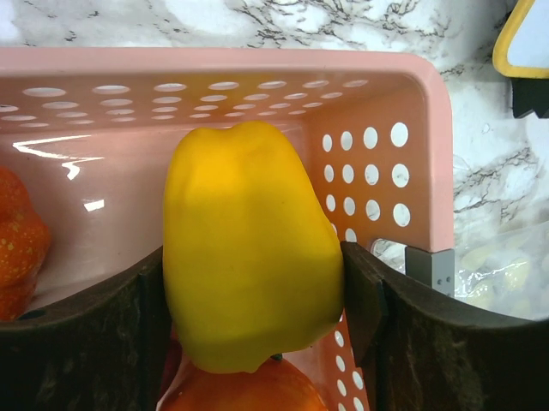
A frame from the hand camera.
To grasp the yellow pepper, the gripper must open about 6.1 centimeters.
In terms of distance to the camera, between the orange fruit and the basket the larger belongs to the orange fruit.
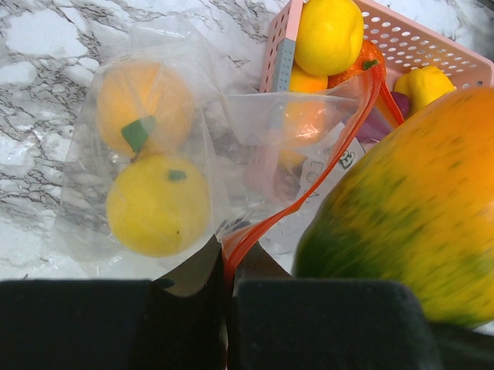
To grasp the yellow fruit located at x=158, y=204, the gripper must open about 7.5 centimeters.
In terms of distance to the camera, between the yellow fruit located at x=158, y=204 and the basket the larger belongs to the basket.
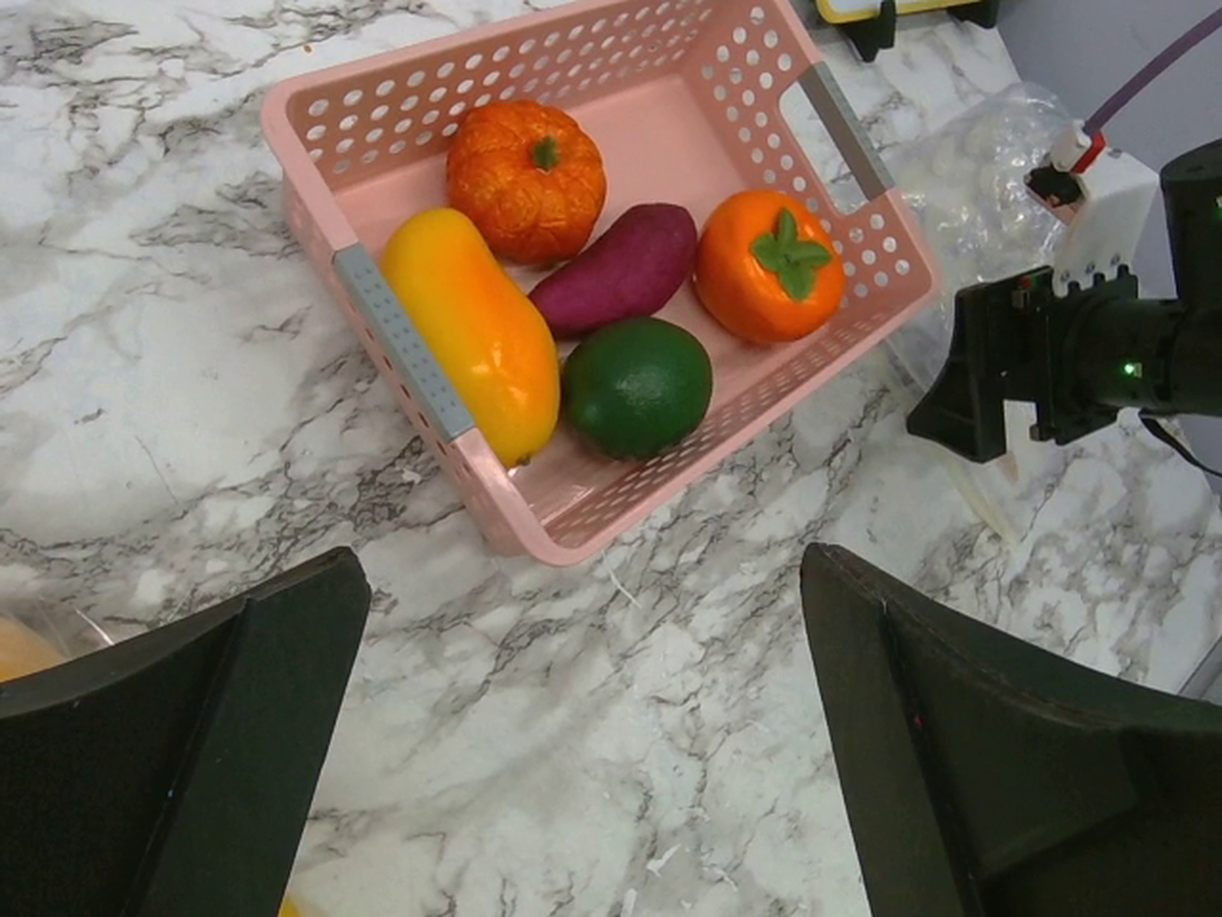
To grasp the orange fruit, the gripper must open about 8.0 centimeters.
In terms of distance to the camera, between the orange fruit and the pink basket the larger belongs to the pink basket.
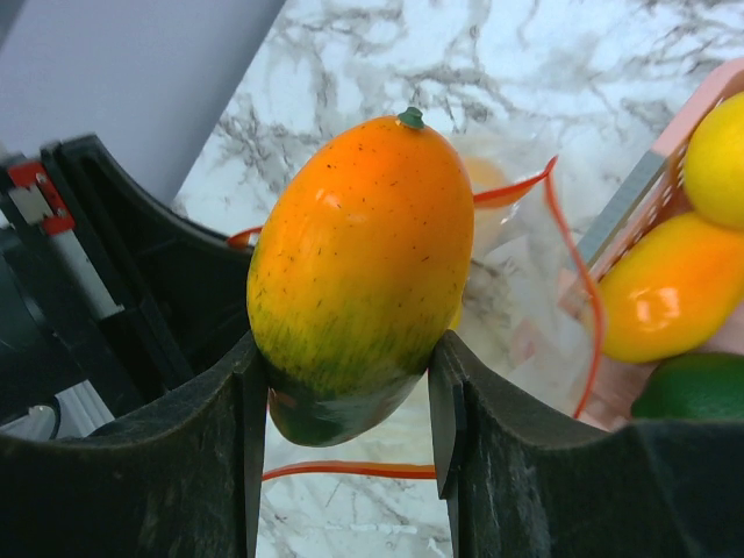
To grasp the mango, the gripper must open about 5.6 centimeters.
